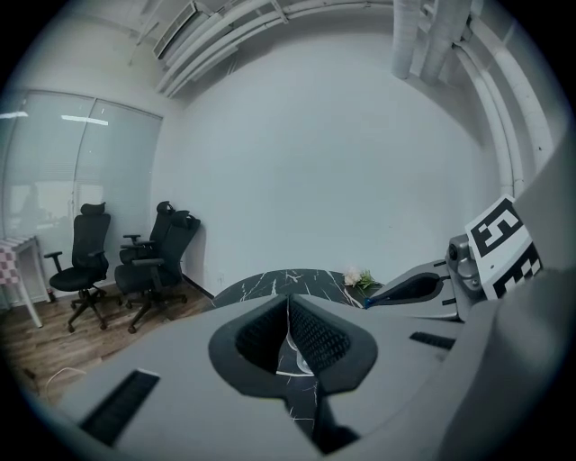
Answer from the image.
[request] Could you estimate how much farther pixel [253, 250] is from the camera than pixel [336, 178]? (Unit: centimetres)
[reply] 29.7 centimeters, approximately.
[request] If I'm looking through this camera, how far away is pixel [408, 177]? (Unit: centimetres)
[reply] I'd estimate 56.7 centimeters.
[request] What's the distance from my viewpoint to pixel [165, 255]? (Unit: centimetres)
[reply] It's roughly 116.7 centimeters from the lens.
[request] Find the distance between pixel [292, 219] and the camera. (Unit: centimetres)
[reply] About 87.1 centimeters from the camera.
